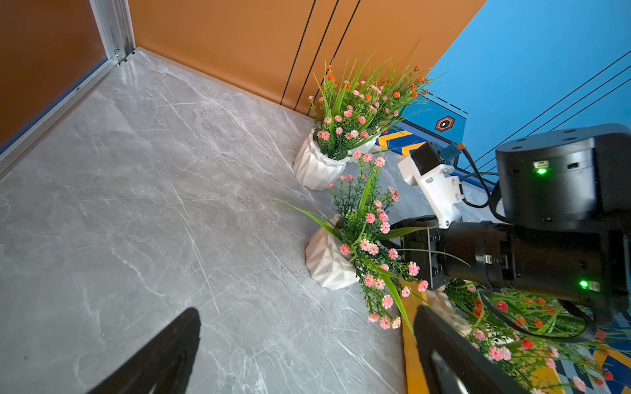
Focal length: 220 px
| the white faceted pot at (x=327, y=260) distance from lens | 31 centimeters |
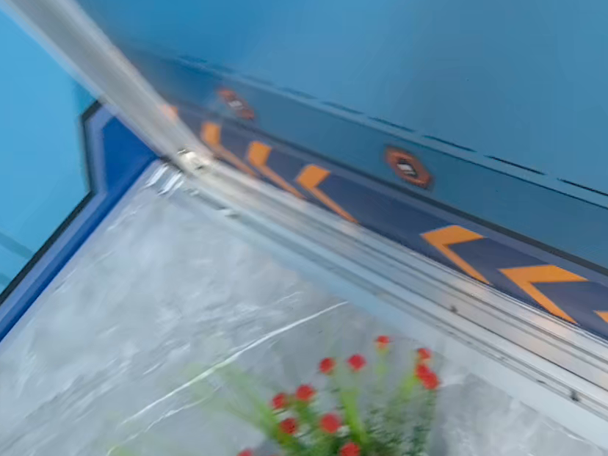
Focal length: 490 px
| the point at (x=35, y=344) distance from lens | 61 centimeters |
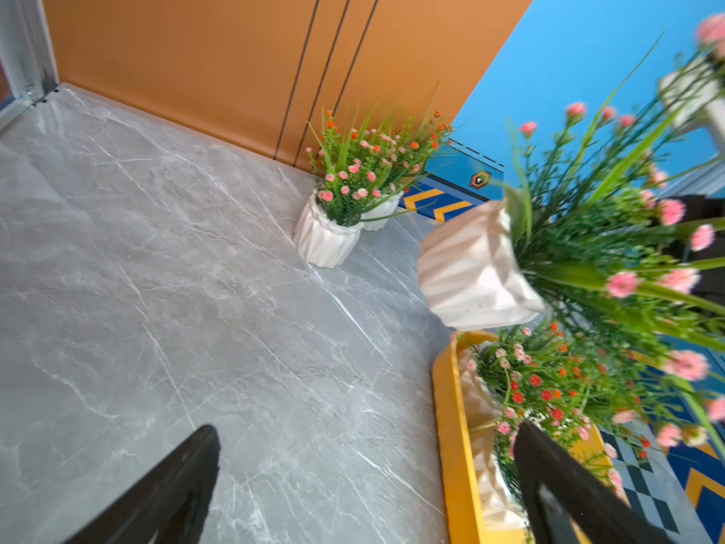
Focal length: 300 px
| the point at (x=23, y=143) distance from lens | 36 centimeters |
